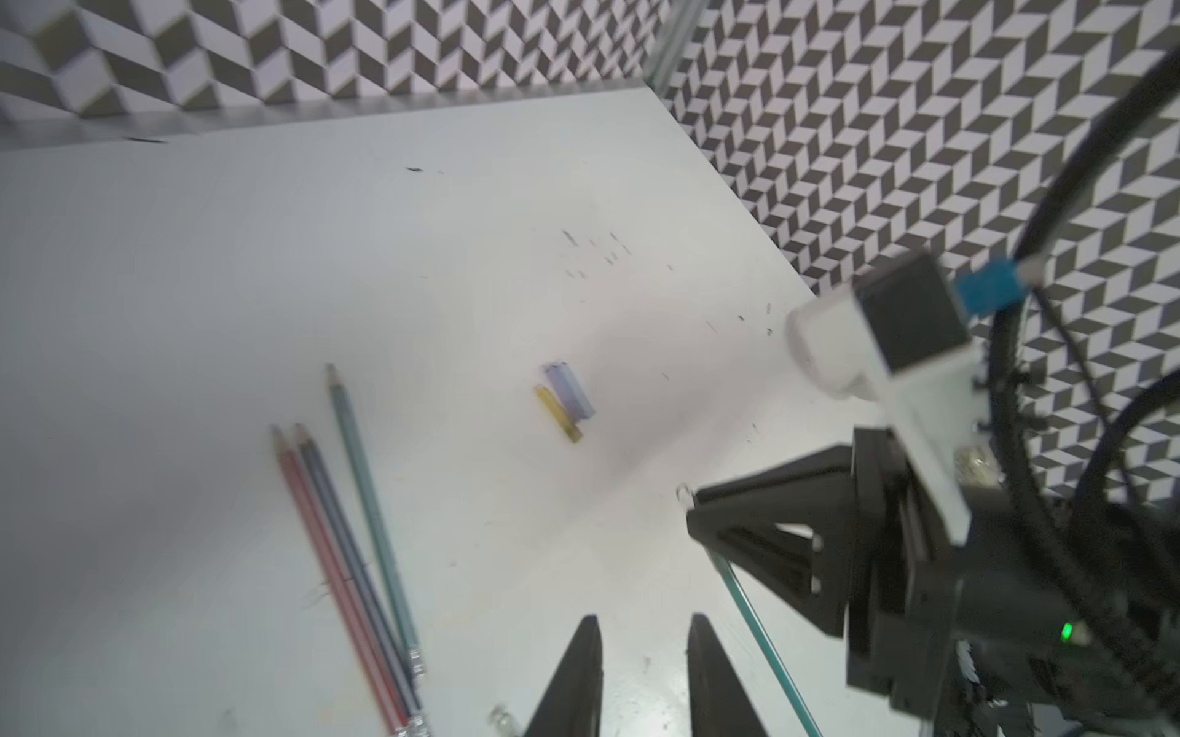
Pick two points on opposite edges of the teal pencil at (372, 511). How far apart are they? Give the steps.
True size ≈ 18.4 cm
Opposite edges: (330, 364), (419, 676)
Apparent size = √((419 − 330)² + (676 − 364)²) = 324 px
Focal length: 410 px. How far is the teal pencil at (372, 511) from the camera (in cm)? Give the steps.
Distance from the camera = focal length × true size / apparent size = 410 × 18.4 / 324 = 23.3 cm
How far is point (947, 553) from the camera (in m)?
0.14
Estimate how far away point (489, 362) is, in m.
0.32
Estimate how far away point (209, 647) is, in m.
0.20
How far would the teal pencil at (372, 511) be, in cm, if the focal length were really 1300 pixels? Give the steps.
Distance from the camera = focal length × true size / apparent size = 1300 × 18.4 / 324 = 73.8 cm
